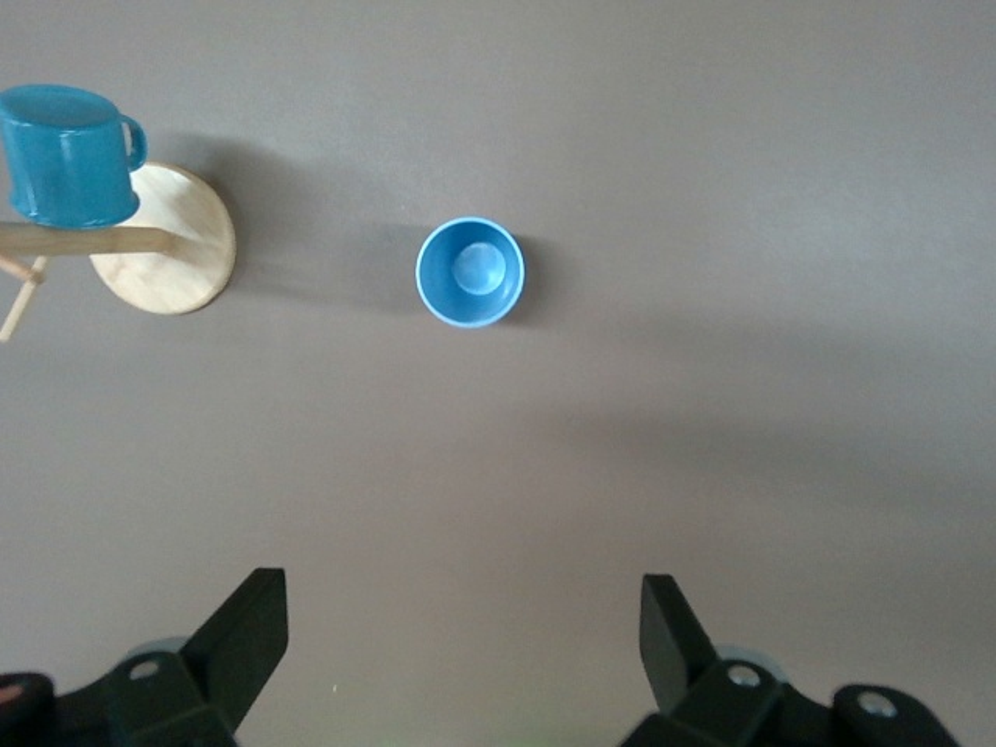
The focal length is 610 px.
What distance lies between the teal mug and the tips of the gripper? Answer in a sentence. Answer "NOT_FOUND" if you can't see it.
The Euclidean distance from the gripper fingertips to the teal mug is 15.2 inches.

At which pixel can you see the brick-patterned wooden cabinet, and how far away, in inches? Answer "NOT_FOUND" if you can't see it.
NOT_FOUND

